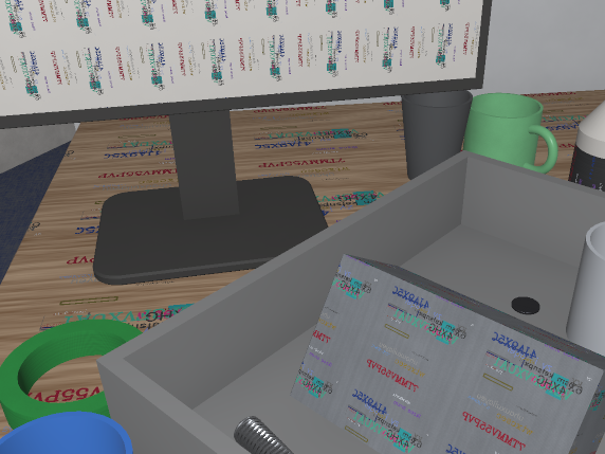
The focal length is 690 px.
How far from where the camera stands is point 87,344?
0.519 meters

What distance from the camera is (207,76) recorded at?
2.004 ft

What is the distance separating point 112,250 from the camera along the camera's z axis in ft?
2.097

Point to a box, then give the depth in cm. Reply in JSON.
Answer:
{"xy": [460, 394], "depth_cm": 35.5}

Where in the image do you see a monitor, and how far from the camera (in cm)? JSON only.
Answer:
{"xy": [187, 65], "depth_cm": 60.3}

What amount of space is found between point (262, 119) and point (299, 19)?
0.354 meters

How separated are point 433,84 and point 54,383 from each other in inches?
16.52

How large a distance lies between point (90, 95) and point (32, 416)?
28.5cm

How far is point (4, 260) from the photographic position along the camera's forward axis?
228.9 centimetres

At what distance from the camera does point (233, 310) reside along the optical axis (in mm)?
463

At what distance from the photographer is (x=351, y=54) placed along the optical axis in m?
0.623

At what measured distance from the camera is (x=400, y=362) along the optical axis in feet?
1.244

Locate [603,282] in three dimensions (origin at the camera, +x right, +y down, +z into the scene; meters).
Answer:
(0.207, 0.038, 0.463)

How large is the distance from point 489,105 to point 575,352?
0.492 metres

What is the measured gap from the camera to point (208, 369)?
464 millimetres

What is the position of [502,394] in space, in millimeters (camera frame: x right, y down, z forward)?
(102, 85, 342)
